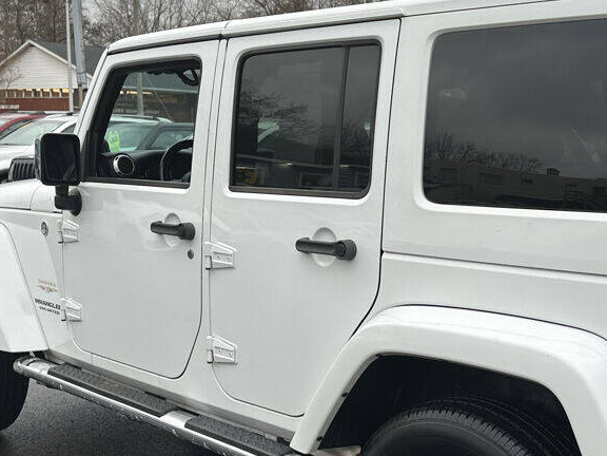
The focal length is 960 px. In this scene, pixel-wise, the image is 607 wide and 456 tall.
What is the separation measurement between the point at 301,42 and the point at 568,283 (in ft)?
4.31

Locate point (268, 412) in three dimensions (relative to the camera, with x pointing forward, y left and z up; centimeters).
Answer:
(339, 12, -65)

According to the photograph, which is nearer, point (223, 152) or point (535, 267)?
point (535, 267)

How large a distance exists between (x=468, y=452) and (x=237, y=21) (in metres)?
1.84

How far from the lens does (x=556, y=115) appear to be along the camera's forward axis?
8.44 feet

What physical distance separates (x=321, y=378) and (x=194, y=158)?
39.9 inches

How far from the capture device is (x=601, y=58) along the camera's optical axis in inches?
98.1

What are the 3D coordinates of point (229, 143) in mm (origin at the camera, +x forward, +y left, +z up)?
(3527, 265, 304)

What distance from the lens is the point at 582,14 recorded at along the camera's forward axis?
251cm

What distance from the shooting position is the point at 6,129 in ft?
58.5

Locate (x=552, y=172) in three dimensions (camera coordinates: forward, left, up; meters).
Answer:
(2.57, -0.67, 0.15)

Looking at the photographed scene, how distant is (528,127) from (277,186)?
1018mm

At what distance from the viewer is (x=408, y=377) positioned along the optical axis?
305cm

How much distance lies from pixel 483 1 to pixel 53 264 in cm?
252

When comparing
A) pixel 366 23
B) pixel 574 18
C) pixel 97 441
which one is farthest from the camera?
pixel 97 441

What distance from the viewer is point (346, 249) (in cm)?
302

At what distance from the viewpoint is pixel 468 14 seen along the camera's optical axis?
9.15 ft

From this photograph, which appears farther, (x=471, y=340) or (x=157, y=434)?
(x=157, y=434)

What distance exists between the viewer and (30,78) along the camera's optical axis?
6140cm

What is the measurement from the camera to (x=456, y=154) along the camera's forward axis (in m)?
2.80

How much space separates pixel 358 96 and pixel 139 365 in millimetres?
1580

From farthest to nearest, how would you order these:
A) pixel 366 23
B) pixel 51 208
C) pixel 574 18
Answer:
pixel 51 208 → pixel 366 23 → pixel 574 18

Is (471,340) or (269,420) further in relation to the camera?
(269,420)
